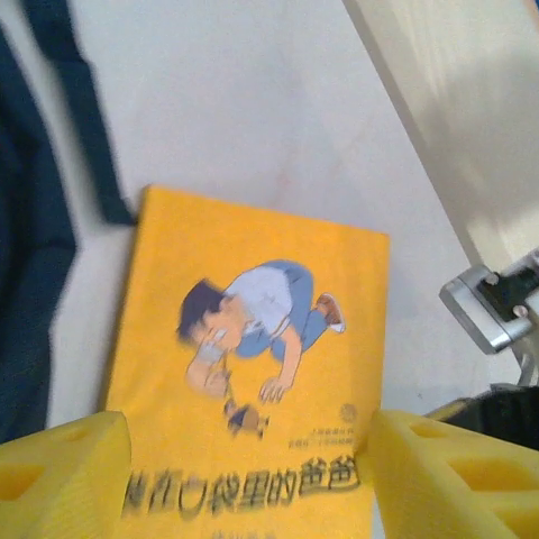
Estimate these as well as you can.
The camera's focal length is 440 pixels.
offset from gripper axis to the dark strap at column 47, row 16 (inches; positive means left and up)	4.0, 3.6
the dark strap at column 47, row 16 axial distance ahead of gripper (inches)	7.4
